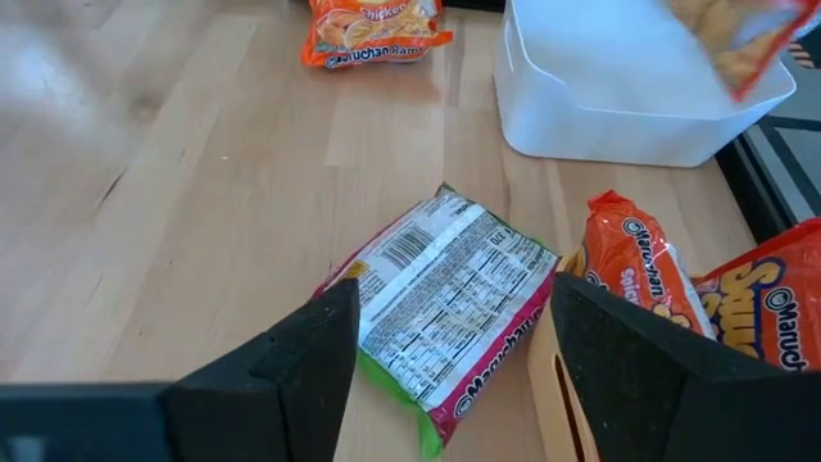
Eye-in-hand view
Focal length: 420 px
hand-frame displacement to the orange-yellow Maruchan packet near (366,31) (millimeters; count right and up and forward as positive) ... [-50, +92, +316]
